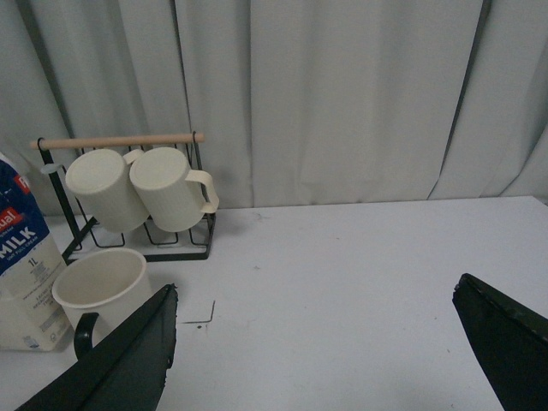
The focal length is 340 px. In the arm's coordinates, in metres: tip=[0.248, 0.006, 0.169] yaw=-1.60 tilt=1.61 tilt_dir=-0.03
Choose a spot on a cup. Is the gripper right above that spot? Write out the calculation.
Cup: pixel (98, 287)
Spot straight below the gripper: below the image
Gap right in the image ≈ -0.219 m
Gap up in the image ≈ 0.227 m
Image right, in the arm's axes = (cos(yaw), sin(yaw)) = (cos(-1.60), sin(-1.60)) = (-0.029, -1.000)
Image up, in the arm's axes = (-sin(yaw), cos(yaw)) = (1.000, -0.029)
Move = gap right × image right + gap up × image up = -0.219 × (-0.029, -1.000) + 0.227 × (1.000, -0.029) = (0.233, 0.212) m
Target = tip + move = (0.248, 0.006) + (0.233, 0.212) = (0.481, 0.218) m
Distance to move = √(0.233² + 0.212²) = 0.315 m
Lined up (within 0.02 m)? 0.315 ≥ 0.02, so no
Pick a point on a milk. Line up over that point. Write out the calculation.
Milk: pixel (21, 258)
Spot straight below the gripper: below the image
Gap right in the image ≈ -0.247 m
Gap up in the image ≈ 0.177 m
Image right, in the arm's axes = (cos(yaw), sin(yaw)) = (cos(-1.60), sin(-1.60)) = (-0.029, -1.000)
Image up, in the arm's axes = (-sin(yaw), cos(yaw)) = (1.000, -0.029)
Move = gap right × image right + gap up × image up = -0.247 × (-0.029, -1.000) + 0.177 × (1.000, -0.029) = (0.184, 0.242) m
Target = tip + move = (0.248, 0.006) + (0.184, 0.242) = (0.432, 0.248) m
Distance to move = √(0.184² + 0.242²) = 0.304 m
Already lined up (within 0.02 m)? 0.304 ≥ 0.02, so no
